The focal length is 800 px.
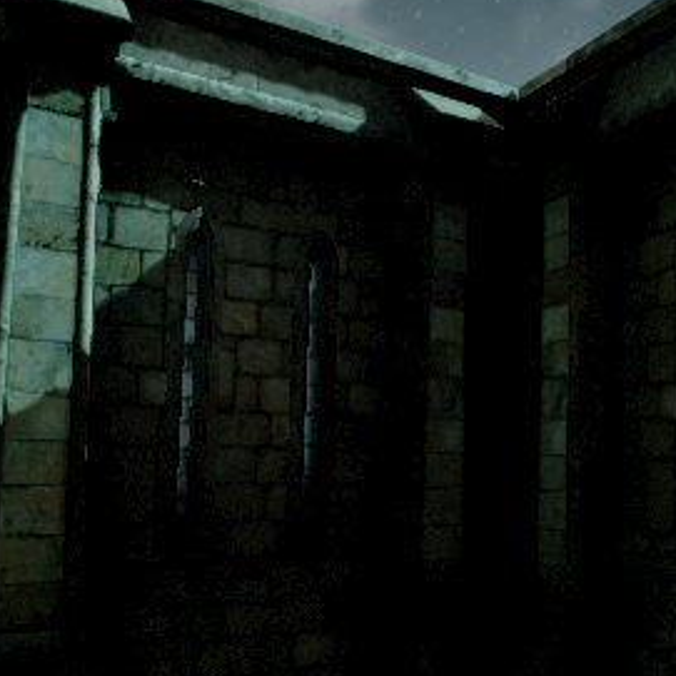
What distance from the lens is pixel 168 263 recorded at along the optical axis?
6.50 m

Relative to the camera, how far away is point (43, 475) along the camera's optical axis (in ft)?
18.1

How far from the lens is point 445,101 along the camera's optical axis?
23.4 ft

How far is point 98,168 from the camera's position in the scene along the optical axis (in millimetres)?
5925

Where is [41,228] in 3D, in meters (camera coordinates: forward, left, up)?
(5.72, 1.88, 0.69)

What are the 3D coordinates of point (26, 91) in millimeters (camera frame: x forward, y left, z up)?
(5778, 1962, 1577)

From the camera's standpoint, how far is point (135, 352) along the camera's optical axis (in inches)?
248

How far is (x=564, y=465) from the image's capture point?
20.4ft

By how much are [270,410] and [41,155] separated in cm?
242

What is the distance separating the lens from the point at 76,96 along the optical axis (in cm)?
592

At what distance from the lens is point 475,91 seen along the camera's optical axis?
742cm

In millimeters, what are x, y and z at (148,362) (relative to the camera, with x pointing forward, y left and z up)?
(6339, 1365, -222)

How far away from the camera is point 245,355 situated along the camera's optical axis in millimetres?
6619
